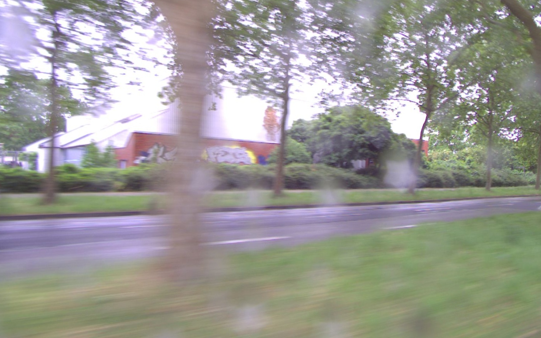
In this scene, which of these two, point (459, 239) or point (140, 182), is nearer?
point (459, 239)

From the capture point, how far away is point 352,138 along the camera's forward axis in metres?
33.8

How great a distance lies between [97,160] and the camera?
26202 millimetres

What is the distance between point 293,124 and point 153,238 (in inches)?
1266

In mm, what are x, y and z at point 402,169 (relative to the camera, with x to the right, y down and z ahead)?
(13851, 77, 39224)

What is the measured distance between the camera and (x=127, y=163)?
95.4ft

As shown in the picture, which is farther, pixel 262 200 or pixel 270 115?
pixel 270 115

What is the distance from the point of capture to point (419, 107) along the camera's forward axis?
30308 millimetres

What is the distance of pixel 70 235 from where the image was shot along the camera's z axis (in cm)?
853

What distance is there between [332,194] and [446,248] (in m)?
15.4

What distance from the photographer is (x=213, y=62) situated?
392 cm

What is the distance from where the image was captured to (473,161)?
4516 cm

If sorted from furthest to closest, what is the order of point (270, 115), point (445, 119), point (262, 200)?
point (270, 115) → point (445, 119) → point (262, 200)

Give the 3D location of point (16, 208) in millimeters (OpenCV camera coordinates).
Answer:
(-4608, 700, 7100)

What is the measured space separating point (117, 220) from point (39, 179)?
12.9 ft

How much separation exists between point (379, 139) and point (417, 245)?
27825mm

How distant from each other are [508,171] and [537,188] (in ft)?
87.3

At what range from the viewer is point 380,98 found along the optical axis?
99.6 ft

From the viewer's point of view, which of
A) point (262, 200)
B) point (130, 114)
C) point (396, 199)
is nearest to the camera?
point (262, 200)

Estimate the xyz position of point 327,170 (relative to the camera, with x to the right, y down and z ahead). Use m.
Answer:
(4.70, 0.10, 31.07)

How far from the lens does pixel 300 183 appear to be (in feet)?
94.7

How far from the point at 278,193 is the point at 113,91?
941 cm

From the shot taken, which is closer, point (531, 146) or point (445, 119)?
point (445, 119)
